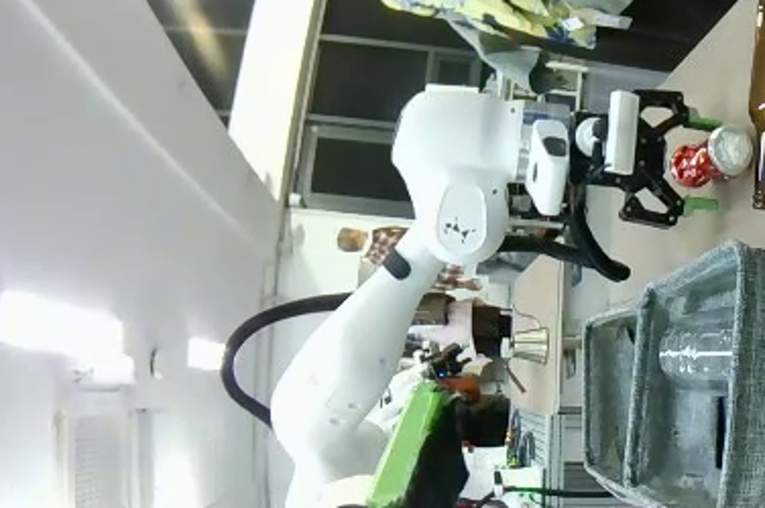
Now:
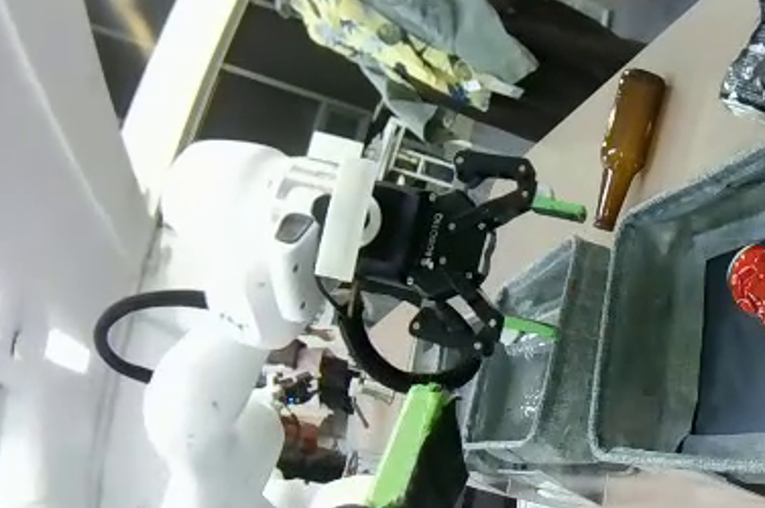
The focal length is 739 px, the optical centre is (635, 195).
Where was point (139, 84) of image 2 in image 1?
[238, 76]
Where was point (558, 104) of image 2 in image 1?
[677, 28]
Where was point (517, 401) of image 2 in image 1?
[686, 422]
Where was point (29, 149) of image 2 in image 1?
[128, 172]
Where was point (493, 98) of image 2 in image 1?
[599, 33]
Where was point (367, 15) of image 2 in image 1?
out of view
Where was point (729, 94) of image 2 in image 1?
out of view
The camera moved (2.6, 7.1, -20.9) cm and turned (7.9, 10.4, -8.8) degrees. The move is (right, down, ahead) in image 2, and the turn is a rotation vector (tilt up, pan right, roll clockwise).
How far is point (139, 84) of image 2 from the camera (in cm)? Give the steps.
Match in image 1: (238, 76)
Lens distortion: too large to triangulate
Depth by eye: about 484.6 cm
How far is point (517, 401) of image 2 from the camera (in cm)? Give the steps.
Match in image 1: (686, 422)
Lens distortion: too large to triangulate
Depth by eye: about 90.1 cm
